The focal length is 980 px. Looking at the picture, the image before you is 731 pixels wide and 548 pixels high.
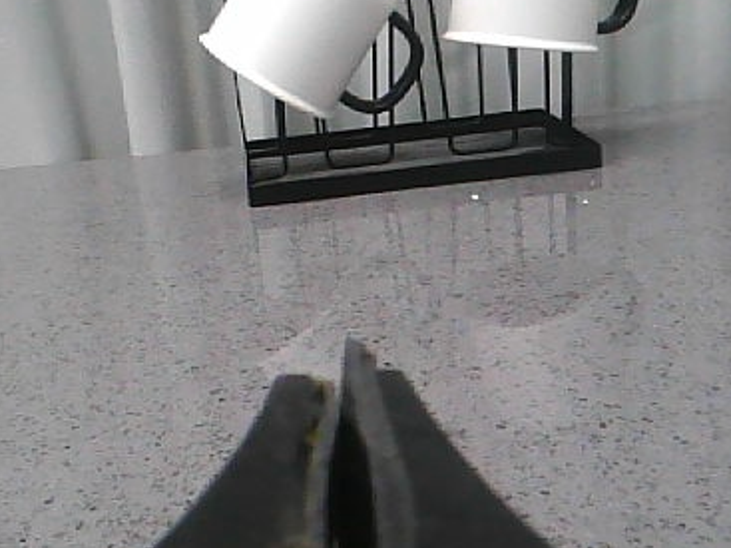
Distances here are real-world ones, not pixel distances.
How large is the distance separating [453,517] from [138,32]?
2.366 feet

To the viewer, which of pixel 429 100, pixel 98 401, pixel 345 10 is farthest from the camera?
pixel 429 100

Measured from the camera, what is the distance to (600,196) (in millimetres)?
583

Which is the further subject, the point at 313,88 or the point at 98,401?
the point at 313,88

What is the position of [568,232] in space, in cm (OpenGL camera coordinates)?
(10.8, 2.3, -52.8)

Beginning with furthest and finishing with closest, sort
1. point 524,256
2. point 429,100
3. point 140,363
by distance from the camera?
point 429,100, point 524,256, point 140,363

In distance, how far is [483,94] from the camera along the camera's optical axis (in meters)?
0.760

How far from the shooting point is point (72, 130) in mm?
781

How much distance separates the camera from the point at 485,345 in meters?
0.406

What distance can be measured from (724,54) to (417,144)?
26.1 cm

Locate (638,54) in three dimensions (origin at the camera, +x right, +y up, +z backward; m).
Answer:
(0.217, 0.175, -0.784)

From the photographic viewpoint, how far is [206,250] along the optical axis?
21.49 inches

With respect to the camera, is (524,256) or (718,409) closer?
(718,409)

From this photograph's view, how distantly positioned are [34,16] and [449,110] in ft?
1.073

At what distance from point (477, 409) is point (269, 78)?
0.881 feet

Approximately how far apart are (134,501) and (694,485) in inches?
6.85

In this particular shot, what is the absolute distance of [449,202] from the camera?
23.34 inches

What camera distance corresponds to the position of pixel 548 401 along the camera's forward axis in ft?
1.177

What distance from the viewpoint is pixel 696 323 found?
0.412m

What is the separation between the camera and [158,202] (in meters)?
0.645

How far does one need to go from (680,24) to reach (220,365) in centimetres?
53.0

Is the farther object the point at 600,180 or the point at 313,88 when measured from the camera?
the point at 600,180

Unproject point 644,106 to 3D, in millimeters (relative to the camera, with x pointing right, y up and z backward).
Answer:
(225, 136, -797)
